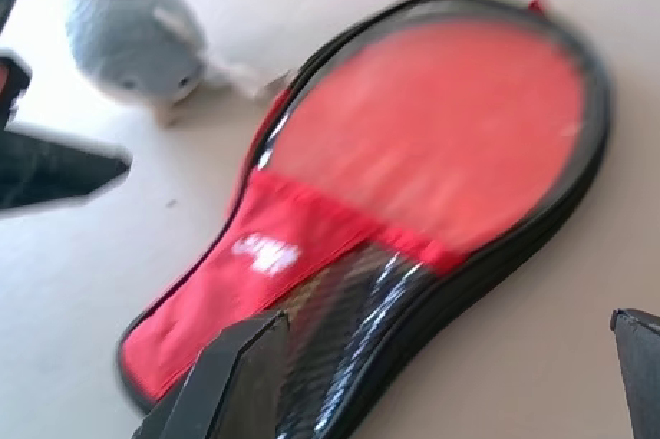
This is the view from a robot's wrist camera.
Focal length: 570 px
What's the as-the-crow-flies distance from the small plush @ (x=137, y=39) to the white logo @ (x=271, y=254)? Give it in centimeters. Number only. 16.4
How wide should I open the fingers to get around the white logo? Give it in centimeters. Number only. 1.7
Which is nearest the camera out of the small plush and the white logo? white logo
